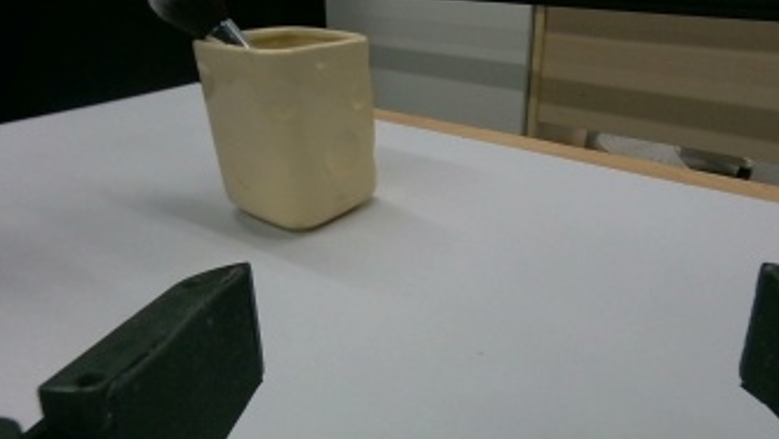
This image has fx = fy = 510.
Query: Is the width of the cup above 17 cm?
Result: no
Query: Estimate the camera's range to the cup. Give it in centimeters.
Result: 27.1
